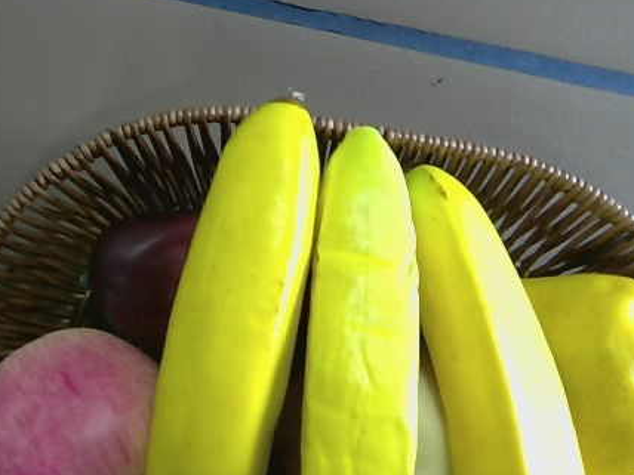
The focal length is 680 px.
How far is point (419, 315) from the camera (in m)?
0.236
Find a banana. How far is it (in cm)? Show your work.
Pixel: (236, 311)
Edge pixels: (174, 303), (296, 327)
Span in the image = √((296 - 174)² + (327 - 303)²) = 124 px
Real span ≈ 4.0 cm
Depth = focal length × real span / span in the image = 680 × 4.0 / 124 = 21.9 cm
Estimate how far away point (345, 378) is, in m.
0.205
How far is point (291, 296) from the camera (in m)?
0.215
